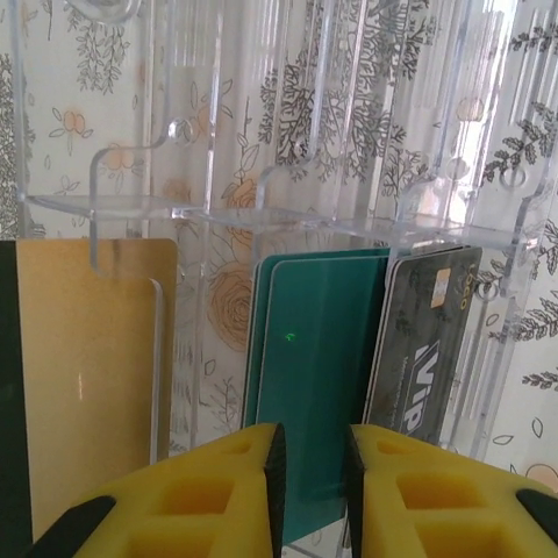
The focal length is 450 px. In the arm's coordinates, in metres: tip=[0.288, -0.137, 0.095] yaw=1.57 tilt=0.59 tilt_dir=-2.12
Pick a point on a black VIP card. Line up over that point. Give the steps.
Black VIP card: at (430, 287)
Going straight down, the gripper lands at: (367, 396)
Gap right in the picture ≈ 0.011 m
Gap up in the picture ≈ 0.026 m
Picture right, in the arm's axes = (cos(yaw), sin(yaw)) = (cos(1.57), sin(1.57)) = (0.001, 1.000)
Picture up, in the arm's axes = (-sin(yaw), cos(yaw)) = (-1.000, 0.001)
Move = gap right × picture right + gap up × picture up = 0.011 × (0.001, 1.000) + 0.026 × (-1.000, 0.001) = (-0.026, 0.011) m
New position = tip + move = (0.288, -0.137) + (-0.026, 0.011) = (0.262, -0.126) m
Distance to move = √((-0.026)² + 0.011²) = 0.028 m
Lined up to begin with (within 0.02 m)? 0.028 ≥ 0.02, so no
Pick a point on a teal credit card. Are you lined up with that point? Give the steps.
Teal credit card: at (323, 302)
Going straight down, the gripper lands at: (367, 396)
Gap right in the picture ≈ -0.006 m
Gap up in the picture ≈ 0.026 m
Picture right, in the arm's axes = (cos(yaw), sin(yaw)) = (cos(1.57), sin(1.57)) = (0.001, 1.000)
Picture up, in the arm's axes = (-sin(yaw), cos(yaw)) = (-1.000, 0.001)
Move = gap right × picture right + gap up × picture up = -0.006 × (0.001, 1.000) + 0.026 × (-1.000, 0.001) = (-0.026, -0.006) m
New position = tip + move = (0.288, -0.137) + (-0.026, -0.006) = (0.262, -0.143) m
Distance to move = √((-0.026)² + (-0.006)²) = 0.027 m
Lined up (within 0.02 m)? 0.027 ≥ 0.02, so no
